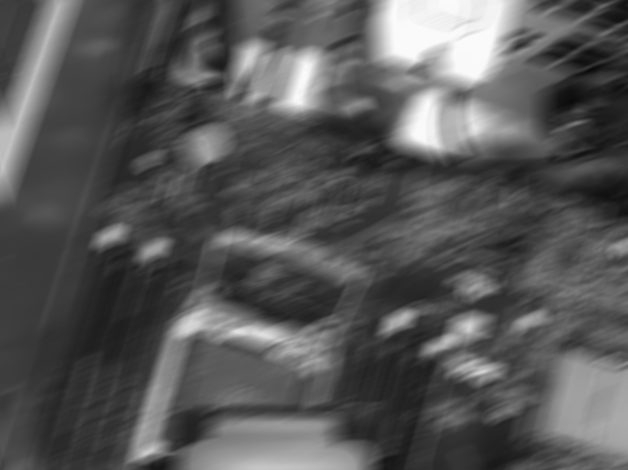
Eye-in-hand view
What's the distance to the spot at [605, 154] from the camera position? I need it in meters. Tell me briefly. The spot at [605, 154] sits 0.323 m from the camera.
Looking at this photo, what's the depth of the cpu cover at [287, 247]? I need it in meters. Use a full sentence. The cpu cover at [287, 247] appears at a camera distance of 0.329 m.
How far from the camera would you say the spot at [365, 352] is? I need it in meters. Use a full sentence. In camera coordinates, the spot at [365, 352] has a depth of 0.327 m.
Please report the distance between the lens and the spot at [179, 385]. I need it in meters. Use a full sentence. From where the picture was taken, the spot at [179, 385] is about 0.320 m away.
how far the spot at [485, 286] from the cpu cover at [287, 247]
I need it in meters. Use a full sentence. The actual distance between the spot at [485, 286] and the cpu cover at [287, 247] is close to 0.096 m.
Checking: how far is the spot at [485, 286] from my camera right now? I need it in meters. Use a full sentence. The camera sees the spot at [485, 286] at a depth of 0.339 m.
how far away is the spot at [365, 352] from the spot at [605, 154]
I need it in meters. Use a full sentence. As the crow flies, the spot at [605, 154] to the spot at [365, 352] is 0.141 m.
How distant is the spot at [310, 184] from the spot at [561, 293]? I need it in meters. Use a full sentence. The 3D distance between the spot at [561, 293] and the spot at [310, 184] comes to 0.131 m.
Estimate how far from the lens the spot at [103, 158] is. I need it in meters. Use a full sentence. The range from the camera to the spot at [103, 158] is 0.312 m.
